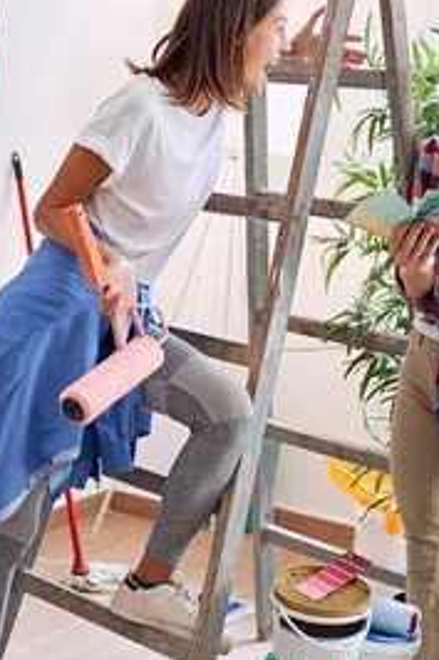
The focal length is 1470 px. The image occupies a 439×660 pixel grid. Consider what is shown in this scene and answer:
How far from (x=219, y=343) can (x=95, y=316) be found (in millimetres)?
431

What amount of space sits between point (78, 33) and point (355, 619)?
2050mm

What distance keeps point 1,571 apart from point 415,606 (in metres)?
0.85

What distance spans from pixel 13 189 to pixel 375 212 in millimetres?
1499

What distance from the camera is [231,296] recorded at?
4.52 metres

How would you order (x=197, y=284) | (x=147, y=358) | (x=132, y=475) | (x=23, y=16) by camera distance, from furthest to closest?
1. (x=197, y=284)
2. (x=23, y=16)
3. (x=132, y=475)
4. (x=147, y=358)

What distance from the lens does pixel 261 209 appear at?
287cm

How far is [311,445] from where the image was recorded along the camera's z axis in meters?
3.13

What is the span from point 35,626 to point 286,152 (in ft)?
4.88

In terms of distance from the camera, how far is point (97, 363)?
256 cm

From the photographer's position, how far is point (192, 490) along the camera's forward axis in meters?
2.58

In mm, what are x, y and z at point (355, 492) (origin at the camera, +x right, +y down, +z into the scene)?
(357, 425, 3812)

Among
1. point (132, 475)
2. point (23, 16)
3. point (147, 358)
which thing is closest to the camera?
point (147, 358)

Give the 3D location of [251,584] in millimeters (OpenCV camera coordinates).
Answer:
(89, 701, 4016)

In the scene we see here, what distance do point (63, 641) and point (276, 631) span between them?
94cm

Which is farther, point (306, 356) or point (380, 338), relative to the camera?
point (306, 356)

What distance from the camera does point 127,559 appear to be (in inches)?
162

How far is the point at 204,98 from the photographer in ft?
8.14

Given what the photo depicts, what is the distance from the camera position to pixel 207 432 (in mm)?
2576

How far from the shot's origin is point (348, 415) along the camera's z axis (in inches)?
173

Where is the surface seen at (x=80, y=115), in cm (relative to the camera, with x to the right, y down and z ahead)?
(-38, -59, 410)

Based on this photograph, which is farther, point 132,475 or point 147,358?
point 132,475

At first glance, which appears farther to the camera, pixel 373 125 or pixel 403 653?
pixel 373 125
